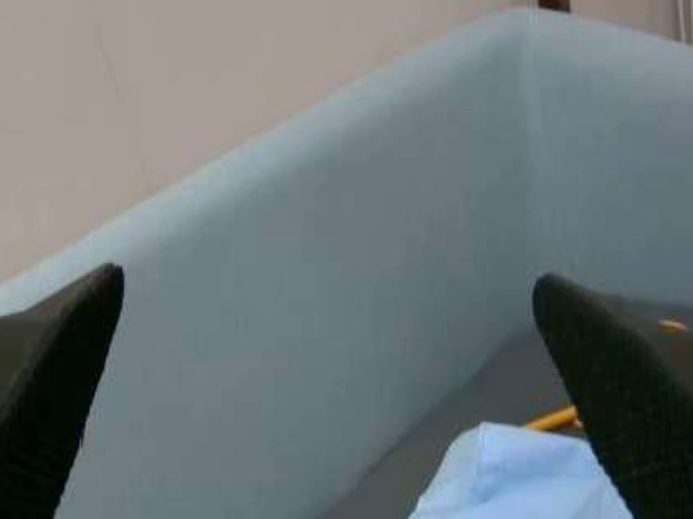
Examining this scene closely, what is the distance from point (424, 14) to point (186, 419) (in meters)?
0.55

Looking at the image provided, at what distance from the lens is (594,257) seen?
871 millimetres

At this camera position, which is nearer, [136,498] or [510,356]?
[136,498]

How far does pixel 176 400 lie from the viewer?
598mm

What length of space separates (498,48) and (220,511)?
0.63m

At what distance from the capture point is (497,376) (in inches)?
30.86

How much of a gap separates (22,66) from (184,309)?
266 millimetres

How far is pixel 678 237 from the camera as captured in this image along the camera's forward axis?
0.76 m

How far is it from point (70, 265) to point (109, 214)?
76mm

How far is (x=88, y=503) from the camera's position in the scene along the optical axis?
55.5cm

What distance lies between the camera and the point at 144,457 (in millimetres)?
584

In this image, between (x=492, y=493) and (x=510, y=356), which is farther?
(x=510, y=356)

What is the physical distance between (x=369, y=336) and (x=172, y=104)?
0.34 m

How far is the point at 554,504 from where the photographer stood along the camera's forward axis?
505 mm

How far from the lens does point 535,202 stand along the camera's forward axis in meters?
0.88

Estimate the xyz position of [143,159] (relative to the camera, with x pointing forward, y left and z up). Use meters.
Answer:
(0.630, 0.248, 0.091)

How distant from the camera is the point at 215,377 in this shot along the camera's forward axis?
621mm

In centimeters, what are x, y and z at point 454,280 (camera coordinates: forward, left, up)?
(81.0, -15.3, -2.4)

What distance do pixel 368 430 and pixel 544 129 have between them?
435 millimetres

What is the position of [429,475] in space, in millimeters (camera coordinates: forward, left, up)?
(677, -100, -203)
